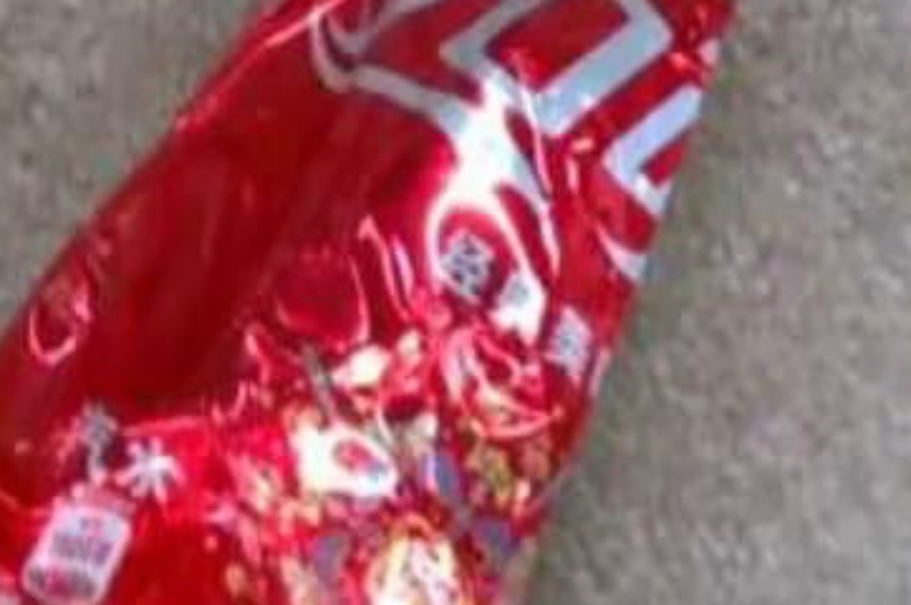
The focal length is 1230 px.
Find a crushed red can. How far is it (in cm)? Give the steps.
Position in the image: (382, 301)
Opposite edges: (176, 119), (634, 299)
Size in pixels = sqrt((634 - 176)**2 + (299 - 119)**2) = 492 px
True size ~ 6.7 cm
Depth = focal length * true size / size in pixels = 1230 * 6.7 / 492 = 16.8 cm
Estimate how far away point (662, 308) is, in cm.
19.8
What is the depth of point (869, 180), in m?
0.201
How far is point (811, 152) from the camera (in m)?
0.201
